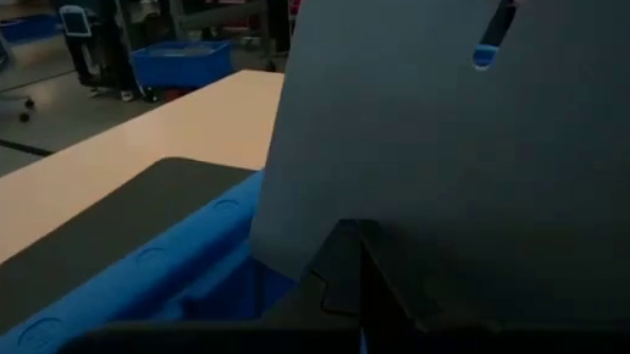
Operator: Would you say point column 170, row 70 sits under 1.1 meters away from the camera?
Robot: no
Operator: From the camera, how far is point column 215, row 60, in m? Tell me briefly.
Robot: It's 2.62 meters away.
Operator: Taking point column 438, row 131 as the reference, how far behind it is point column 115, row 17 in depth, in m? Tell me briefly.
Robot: Depth difference is 3.08 meters.
